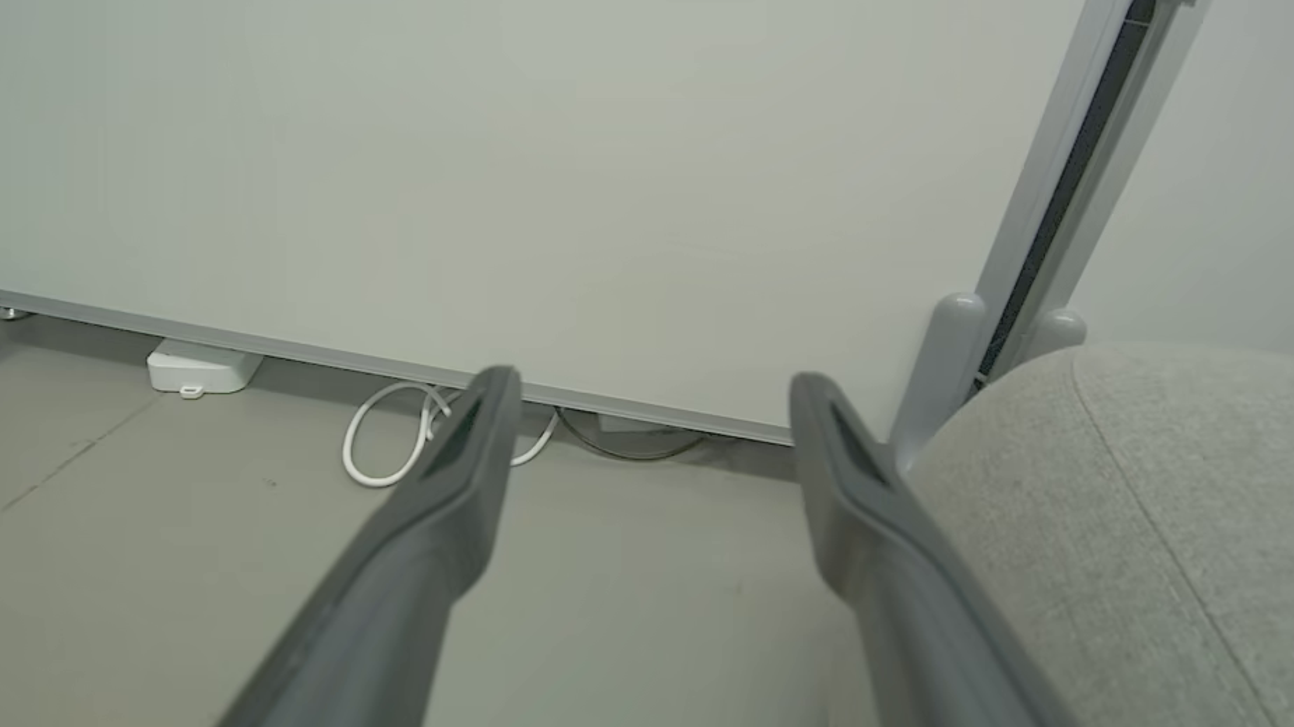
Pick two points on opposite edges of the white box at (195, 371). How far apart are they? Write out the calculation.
Actual size ~ 10.1 cm
Endpoints: (147, 363), (249, 380)
Size in pixels = sqrt((249 - 147)**2 + (380 - 363)**2) = 103 px
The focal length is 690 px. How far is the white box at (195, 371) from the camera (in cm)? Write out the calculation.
Distance = focal length * actual size / size in pixels = 690 * 10.1 / 103 = 67.7 cm
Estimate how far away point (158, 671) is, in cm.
45.5
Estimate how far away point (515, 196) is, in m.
0.563
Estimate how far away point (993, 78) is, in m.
0.474
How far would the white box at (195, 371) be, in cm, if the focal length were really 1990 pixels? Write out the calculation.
Distance = focal length * actual size / size in pixels = 1990 * 10.1 / 103 = 195.1 cm
